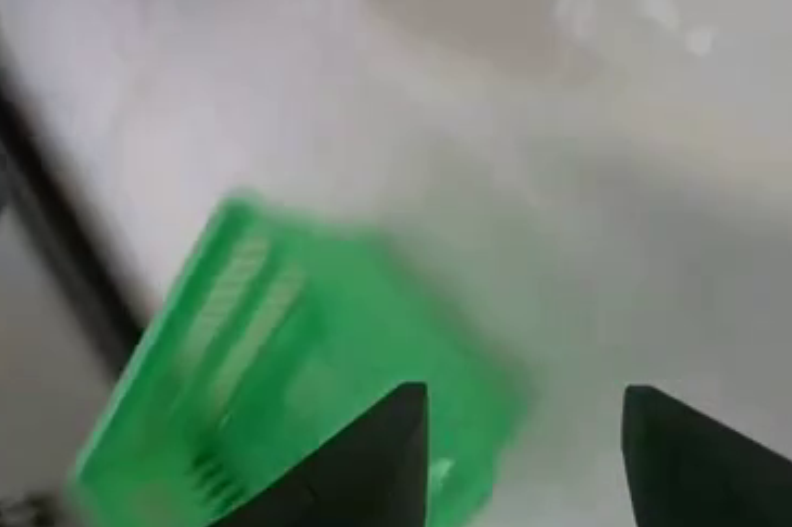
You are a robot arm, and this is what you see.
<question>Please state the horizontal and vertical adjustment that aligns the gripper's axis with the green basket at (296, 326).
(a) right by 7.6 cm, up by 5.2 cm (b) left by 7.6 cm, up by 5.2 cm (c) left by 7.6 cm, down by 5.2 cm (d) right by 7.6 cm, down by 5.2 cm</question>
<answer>c</answer>
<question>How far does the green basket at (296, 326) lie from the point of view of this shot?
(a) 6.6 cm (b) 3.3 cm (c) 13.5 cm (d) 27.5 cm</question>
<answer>d</answer>
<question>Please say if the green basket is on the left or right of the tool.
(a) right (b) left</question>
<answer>b</answer>
